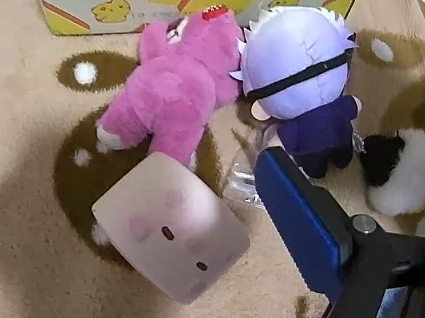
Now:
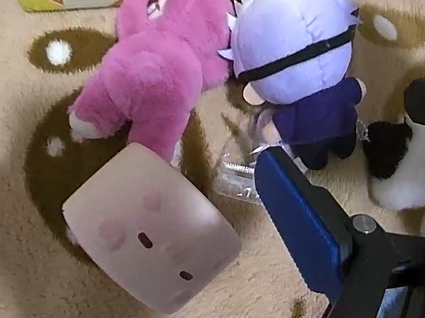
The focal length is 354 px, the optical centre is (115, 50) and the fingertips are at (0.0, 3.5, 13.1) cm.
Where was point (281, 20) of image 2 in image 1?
[285, 45]
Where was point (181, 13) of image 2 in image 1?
[197, 39]
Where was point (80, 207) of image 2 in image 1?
[110, 205]
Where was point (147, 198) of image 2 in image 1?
[169, 197]
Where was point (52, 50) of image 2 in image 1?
[80, 71]
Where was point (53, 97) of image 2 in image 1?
[80, 113]
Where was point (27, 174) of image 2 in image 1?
[55, 181]
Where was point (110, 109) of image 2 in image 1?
[134, 123]
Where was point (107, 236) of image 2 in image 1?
[133, 230]
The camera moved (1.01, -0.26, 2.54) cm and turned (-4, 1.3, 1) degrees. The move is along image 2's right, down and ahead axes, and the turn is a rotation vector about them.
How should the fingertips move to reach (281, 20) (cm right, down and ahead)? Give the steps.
In image 1: (285, 45)
Lens distortion: too large to triangulate
Depth: about 16.2 cm
Right of the camera: about 8.3 cm
Down from the camera: about -1.5 cm
Offset = (right, down, depth) - fingertips = (8.3, -1.5, 16.2) - (0.0, 3.5, 13.1) = (8.3, -5.0, 3.1) cm
If I closed now, would that point be between the fingertips? no
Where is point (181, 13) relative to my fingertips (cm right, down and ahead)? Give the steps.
In image 1: (197, 39)
Lens distortion: small
Corrected for the turn = (197, 39) rotated by (4, -1.3, -1) degrees = (189, 13)
Shift in x = 189 - 181 = 8 px, too small to triangulate
Depth: about 18.9 cm
Right of the camera = (x - centre x) * depth / focal length = (181 - 115) * 18.9 / 354 = 3.5 cm
Down from the camera = (y - centre y) * depth / focal length = (13 - 50) * 18.9 / 354 = -2.0 cm
Offset = (right, down, depth) - fingertips = (3.5, -2.0, 18.9) - (0.0, 3.5, 13.1) = (3.5, -5.5, 5.8) cm
If I closed now, would that point be between the fingertips? no
